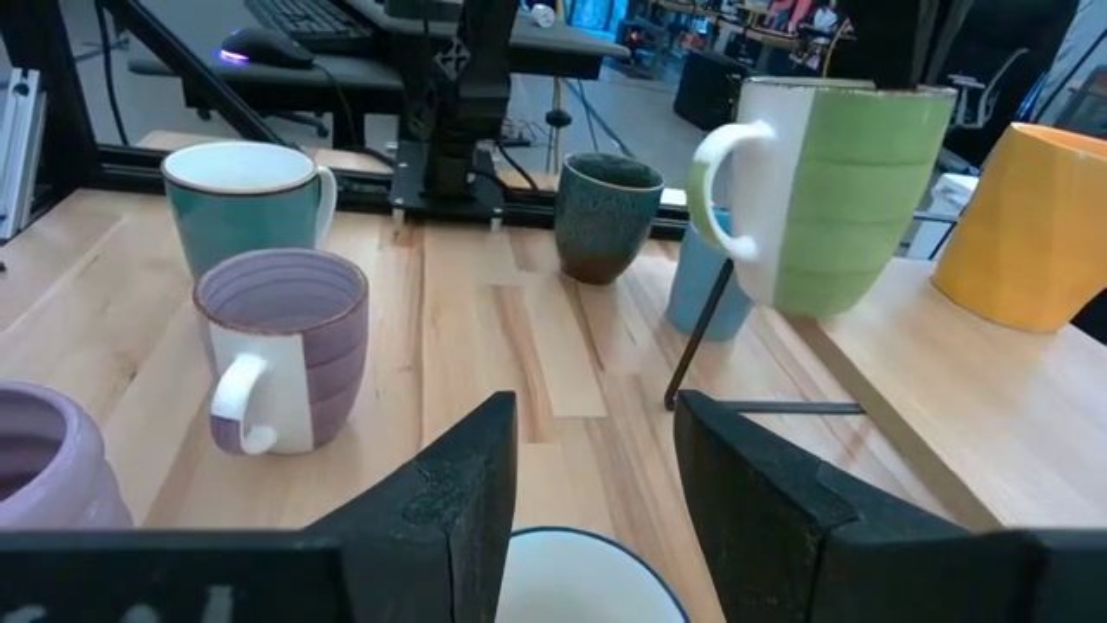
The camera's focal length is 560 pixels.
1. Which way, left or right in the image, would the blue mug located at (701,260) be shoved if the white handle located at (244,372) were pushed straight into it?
right
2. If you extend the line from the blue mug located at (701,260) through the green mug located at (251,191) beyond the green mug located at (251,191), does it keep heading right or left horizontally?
left
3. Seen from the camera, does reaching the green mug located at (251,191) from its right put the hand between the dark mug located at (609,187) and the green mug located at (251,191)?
yes
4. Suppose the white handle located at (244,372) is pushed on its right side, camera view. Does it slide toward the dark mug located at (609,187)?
no
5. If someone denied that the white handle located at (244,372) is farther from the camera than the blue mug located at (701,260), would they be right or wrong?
right
